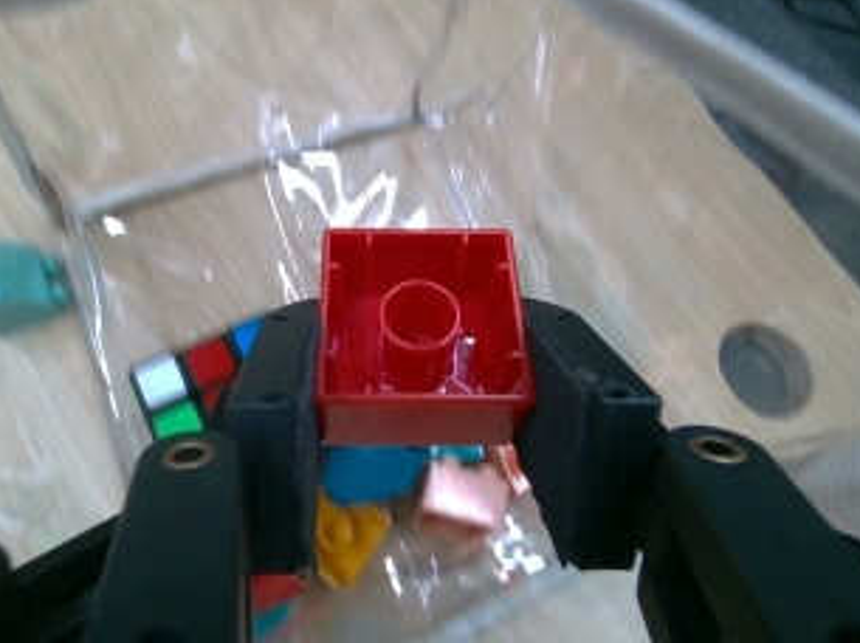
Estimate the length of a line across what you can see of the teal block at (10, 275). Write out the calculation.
Physical size ≈ 3.8 cm
Edge pixels: (4, 244), (21, 329)
Apparent size = sqrt((21 - 4)^2 + (329 - 244)^2) = 87 px
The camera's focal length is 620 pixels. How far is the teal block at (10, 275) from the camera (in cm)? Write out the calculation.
Distance = focal length * physical size / apparent size = 620 * 3.8 / 87 = 27.1 cm
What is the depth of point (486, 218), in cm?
32.7
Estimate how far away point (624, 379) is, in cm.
6.9
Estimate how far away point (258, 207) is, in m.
0.314
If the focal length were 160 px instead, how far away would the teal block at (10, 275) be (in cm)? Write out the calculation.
Distance = focal length * physical size / apparent size = 160 * 3.8 / 87 = 7.0 cm
